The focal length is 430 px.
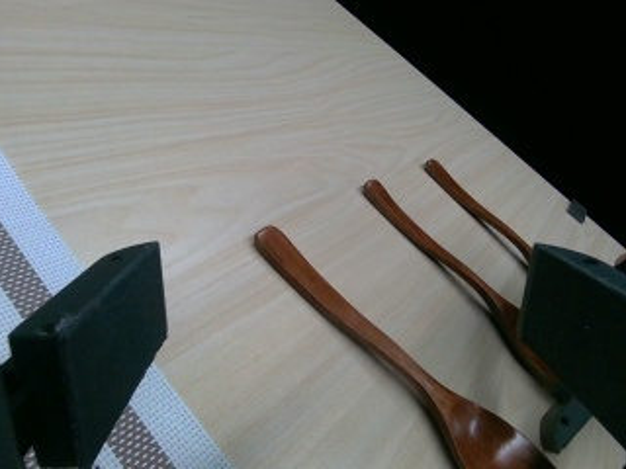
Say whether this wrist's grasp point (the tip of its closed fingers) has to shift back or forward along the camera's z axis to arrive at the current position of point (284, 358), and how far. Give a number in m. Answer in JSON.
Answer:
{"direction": "forward", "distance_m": 0.061}

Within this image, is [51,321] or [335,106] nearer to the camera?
[51,321]

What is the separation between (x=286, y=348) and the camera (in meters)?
0.178

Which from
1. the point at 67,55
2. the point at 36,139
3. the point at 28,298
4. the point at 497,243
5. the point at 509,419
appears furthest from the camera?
the point at 497,243

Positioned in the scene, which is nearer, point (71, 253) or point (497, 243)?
point (71, 253)

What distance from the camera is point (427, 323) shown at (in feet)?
0.760

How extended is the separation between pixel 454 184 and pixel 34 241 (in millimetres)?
299

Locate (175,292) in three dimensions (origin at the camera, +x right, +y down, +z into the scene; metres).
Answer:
(-0.056, 0.023, 0.170)

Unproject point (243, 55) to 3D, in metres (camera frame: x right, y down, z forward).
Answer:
(-0.056, -0.144, 0.339)

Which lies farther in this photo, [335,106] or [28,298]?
[335,106]

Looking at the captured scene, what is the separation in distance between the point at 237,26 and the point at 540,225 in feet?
1.091

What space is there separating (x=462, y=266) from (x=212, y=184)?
0.160 metres

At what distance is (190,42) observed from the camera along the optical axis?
1.029 feet

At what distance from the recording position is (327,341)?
0.191m

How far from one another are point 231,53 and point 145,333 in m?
0.298

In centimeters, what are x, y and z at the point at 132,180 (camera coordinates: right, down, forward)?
(-8.5, -2.5, 19.8)

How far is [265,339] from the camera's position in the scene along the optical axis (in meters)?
0.176

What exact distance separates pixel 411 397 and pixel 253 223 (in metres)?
0.113

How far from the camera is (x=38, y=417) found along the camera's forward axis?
0.060 metres

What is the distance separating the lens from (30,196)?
0.167 meters

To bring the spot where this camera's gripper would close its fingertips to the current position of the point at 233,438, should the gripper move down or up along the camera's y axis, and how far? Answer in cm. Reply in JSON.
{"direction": "down", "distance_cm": 6.2}

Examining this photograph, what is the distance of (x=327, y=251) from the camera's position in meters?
0.232

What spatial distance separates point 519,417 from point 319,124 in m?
0.230

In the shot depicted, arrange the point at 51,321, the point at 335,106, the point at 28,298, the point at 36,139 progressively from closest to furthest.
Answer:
the point at 51,321 < the point at 28,298 < the point at 36,139 < the point at 335,106

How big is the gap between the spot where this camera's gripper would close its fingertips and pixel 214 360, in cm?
7.5

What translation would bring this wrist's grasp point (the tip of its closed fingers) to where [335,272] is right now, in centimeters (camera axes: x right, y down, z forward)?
(0.4, 1.2, 10.9)

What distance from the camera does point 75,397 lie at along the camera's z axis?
6.1 centimetres
